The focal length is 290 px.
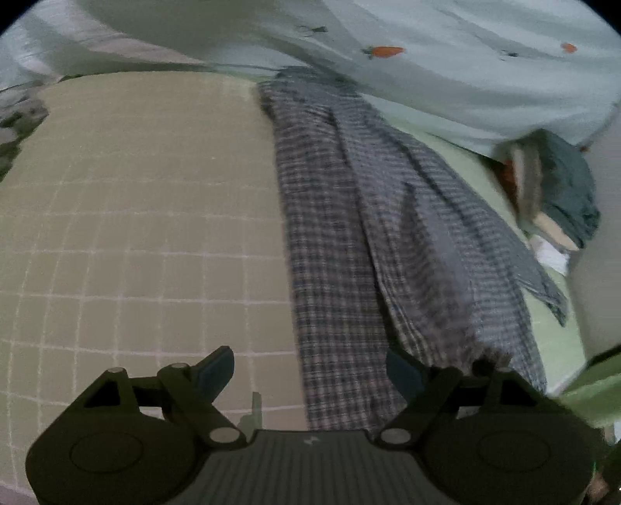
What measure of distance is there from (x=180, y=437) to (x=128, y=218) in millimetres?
251

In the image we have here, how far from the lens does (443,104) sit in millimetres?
490

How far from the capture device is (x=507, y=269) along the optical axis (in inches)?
15.80

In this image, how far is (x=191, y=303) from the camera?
22.1cm

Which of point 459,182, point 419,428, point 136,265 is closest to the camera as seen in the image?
point 419,428

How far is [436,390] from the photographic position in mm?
77

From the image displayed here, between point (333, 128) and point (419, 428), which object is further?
point (333, 128)

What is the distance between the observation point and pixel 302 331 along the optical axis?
9.40 inches

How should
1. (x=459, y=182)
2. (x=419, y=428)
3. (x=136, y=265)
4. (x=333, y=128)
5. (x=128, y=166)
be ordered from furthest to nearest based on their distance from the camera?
(x=459, y=182) → (x=333, y=128) → (x=128, y=166) → (x=136, y=265) → (x=419, y=428)

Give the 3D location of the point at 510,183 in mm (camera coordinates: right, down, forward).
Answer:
(546, -245, 609)

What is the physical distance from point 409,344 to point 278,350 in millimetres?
121

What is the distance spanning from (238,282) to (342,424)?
5.90 inches

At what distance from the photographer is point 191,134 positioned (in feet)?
1.043

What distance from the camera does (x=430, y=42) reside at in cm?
34.4

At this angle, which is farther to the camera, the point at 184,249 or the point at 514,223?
the point at 514,223

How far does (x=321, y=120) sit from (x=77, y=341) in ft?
1.269

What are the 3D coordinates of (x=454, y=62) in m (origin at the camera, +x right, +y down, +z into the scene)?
(0.273, -0.401, 0.378)

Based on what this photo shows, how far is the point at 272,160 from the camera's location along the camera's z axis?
0.341 meters

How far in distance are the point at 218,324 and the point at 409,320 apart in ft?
0.574

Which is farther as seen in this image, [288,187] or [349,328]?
[288,187]

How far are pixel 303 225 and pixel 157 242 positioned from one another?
5.64 inches

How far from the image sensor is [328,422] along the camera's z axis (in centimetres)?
20.7

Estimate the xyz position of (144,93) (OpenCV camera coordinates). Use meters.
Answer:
(-0.266, -0.292, 0.335)
